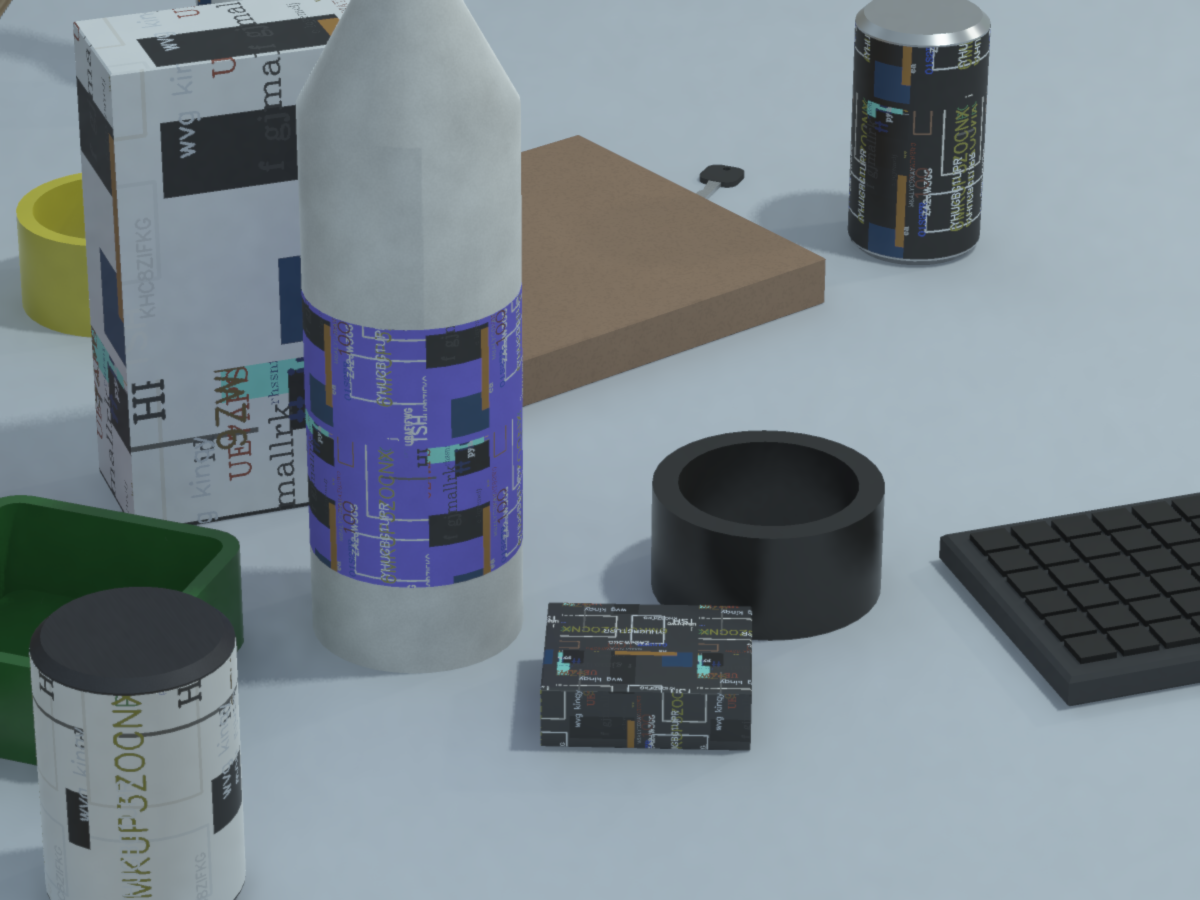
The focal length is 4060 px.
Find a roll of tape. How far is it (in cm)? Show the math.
Location: (769, 563)
Edges: (651, 532), (882, 538)
Size in the image = sqrt((882 - 651)^2 + (538 - 532)^2) = 231 px
Real size: about 9.6 cm
Depth = focal length * real size / size in the image = 4060 * 9.6 / 231 = 168.7 cm
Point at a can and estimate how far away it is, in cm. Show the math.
Location: (918, 129)
Edges: (851, 129), (984, 134)
Size in the image = sqrt((984 - 851)^2 + (134 - 129)^2) = 133 px
Real size: about 6.5 cm
Depth = focal length * real size / size in the image = 4060 * 6.5 / 133 = 198.4 cm
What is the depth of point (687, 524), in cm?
166.9
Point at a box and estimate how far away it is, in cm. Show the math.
Location: (647, 676)
Edges: (542, 674), (751, 678)
Size in the image = sqrt((751 - 542)^2 + (678 - 674)^2) = 209 px
Real size: about 8.2 cm
Depth = focal length * real size / size in the image = 4060 * 8.2 / 209 = 159.3 cm
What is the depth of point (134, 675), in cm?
143.4
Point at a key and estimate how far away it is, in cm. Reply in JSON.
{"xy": [719, 178], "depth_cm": 209.5}
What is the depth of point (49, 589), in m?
1.703
